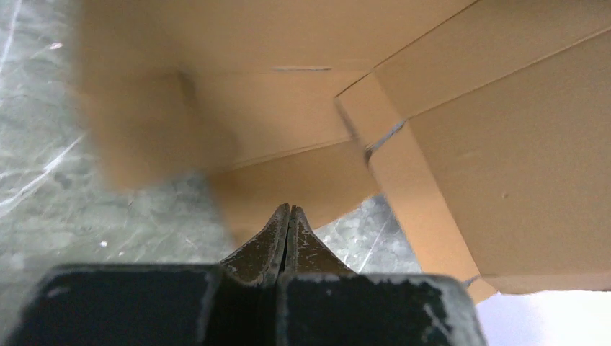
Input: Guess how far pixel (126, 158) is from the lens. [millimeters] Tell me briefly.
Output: Along the camera's viewing axis, pixel (126, 158) is 167 mm out.
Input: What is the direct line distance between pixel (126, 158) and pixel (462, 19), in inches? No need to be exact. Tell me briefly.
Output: Pixel (462, 19) lies at a distance from pixel (126, 158) of about 10 in.
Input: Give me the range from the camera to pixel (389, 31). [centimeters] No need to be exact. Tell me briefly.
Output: The camera sees pixel (389, 31) at a depth of 23 cm.
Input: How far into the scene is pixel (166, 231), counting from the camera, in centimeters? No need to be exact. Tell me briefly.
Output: In this image, the depth of pixel (166, 231) is roughly 19 cm.
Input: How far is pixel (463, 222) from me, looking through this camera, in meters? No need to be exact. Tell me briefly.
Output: Relative to the camera, pixel (463, 222) sits at a depth of 0.31 m.
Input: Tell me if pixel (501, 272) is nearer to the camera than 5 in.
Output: nope
